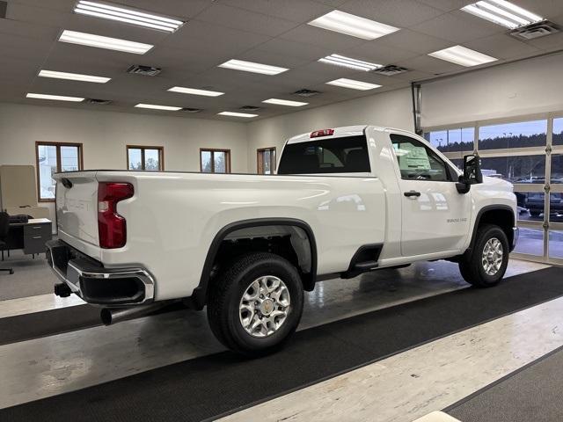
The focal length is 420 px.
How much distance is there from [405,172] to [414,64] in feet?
13.6

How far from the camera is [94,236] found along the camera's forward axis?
2.44 meters

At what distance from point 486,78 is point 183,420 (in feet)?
24.9

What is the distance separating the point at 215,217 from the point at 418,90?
24.1ft

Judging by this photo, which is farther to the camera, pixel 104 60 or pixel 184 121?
pixel 184 121

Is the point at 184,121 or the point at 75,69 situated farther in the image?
the point at 184,121

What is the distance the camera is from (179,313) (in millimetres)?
4051

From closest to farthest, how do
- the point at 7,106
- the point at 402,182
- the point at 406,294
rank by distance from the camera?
the point at 402,182 → the point at 406,294 → the point at 7,106

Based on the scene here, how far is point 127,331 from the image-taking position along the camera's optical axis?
3.56 meters

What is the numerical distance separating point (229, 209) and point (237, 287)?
52 cm

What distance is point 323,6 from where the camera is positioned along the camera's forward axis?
479 cm

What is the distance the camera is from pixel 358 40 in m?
5.99

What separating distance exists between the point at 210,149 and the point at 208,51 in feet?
24.4

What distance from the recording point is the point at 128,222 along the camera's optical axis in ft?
7.65

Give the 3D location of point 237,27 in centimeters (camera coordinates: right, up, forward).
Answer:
(-58, 240, 546)

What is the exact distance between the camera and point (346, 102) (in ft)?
34.8

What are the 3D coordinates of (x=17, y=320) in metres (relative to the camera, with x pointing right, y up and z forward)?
(-2.47, -1.02, 3.89)

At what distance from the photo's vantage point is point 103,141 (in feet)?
38.9

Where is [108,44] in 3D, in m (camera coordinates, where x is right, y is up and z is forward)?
(-2.53, 2.44, 6.11)

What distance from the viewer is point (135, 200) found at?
2338 millimetres

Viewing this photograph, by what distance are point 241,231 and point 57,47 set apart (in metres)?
5.14

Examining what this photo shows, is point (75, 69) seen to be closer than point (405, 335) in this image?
No

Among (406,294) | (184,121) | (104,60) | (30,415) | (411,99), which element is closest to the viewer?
(30,415)
